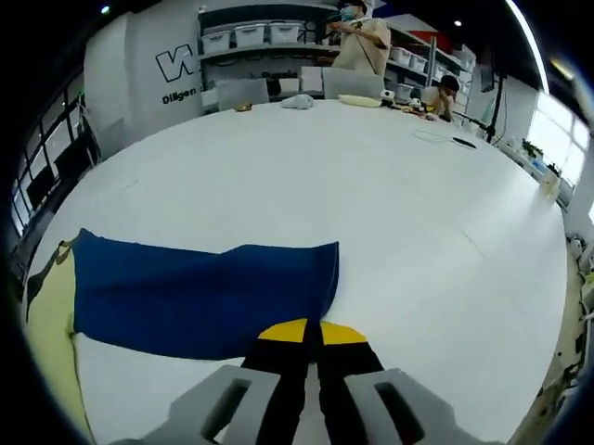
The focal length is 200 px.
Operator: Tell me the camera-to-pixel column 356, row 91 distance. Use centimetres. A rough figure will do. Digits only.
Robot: 91
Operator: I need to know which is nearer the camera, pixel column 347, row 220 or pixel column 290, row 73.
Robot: pixel column 347, row 220
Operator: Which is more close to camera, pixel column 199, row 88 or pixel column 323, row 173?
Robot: pixel column 323, row 173
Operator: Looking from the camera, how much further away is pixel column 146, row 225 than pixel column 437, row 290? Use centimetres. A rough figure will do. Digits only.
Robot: 6
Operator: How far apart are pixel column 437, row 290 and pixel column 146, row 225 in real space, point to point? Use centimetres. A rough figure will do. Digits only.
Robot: 35
